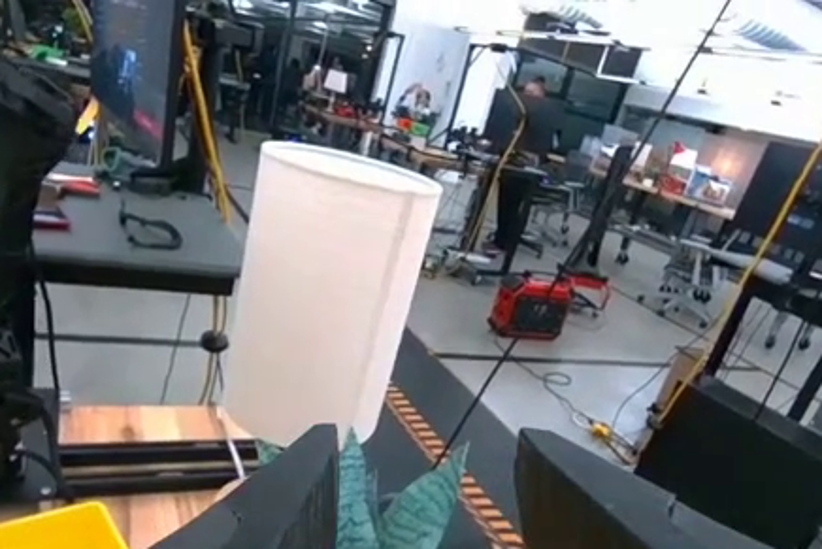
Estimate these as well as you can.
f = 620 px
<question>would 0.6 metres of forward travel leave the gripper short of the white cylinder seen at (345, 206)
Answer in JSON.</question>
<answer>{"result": false}</answer>
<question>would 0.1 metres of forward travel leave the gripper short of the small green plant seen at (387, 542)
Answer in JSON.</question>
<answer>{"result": true}</answer>
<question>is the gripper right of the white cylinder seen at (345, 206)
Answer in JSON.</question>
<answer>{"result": true}</answer>
